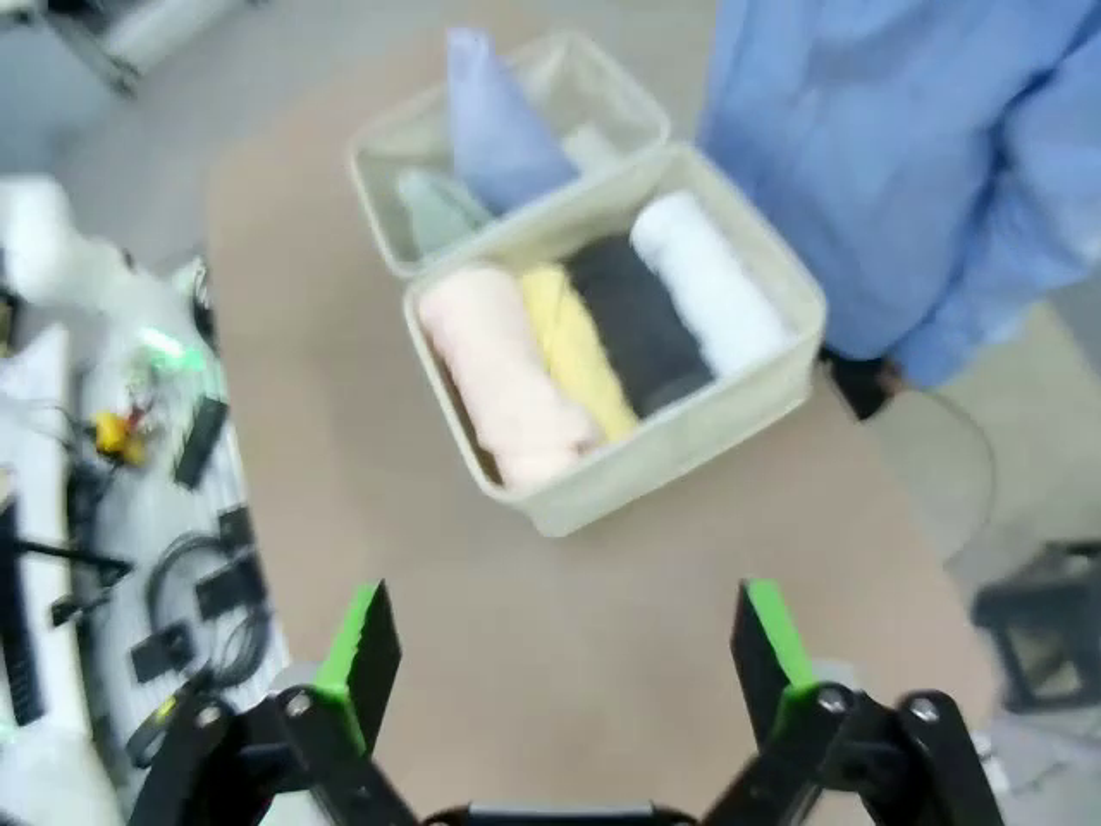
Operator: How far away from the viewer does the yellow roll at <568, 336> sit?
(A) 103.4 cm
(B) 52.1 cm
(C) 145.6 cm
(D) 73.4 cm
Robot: B
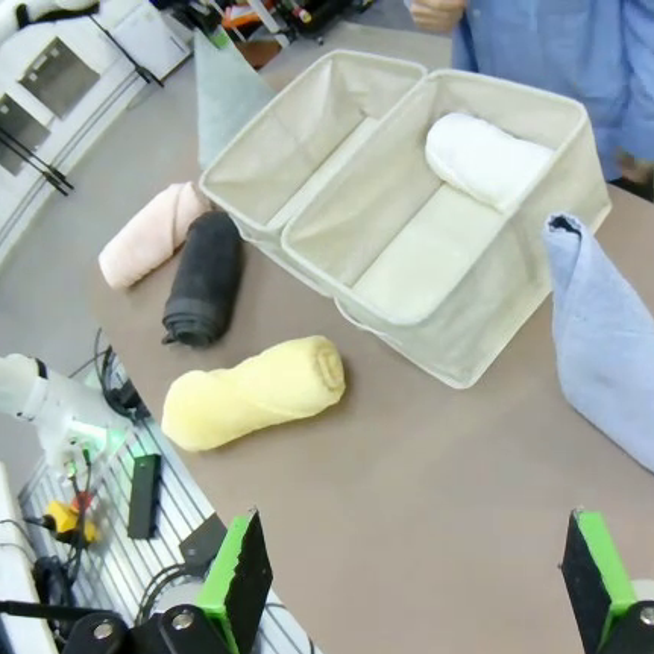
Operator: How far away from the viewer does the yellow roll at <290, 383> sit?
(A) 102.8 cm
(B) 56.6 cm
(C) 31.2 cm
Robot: B
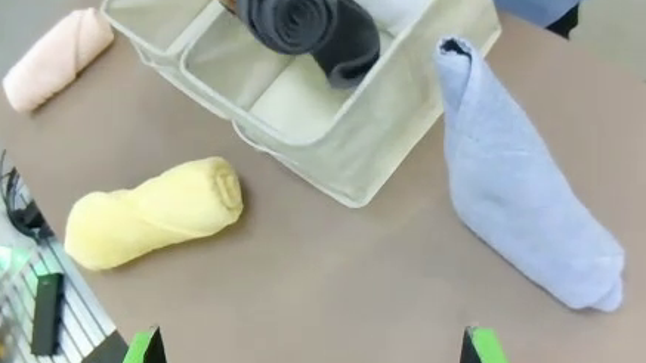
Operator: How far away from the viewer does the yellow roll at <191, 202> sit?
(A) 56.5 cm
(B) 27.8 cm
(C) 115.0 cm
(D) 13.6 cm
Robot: A
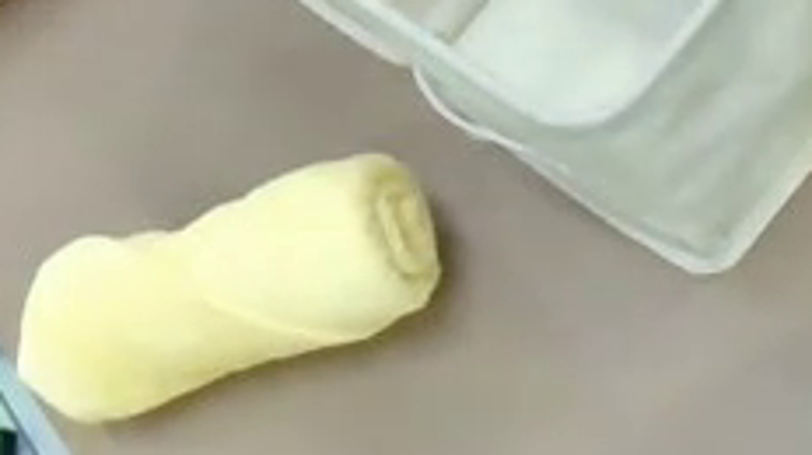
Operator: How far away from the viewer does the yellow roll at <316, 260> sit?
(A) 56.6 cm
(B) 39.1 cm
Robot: A
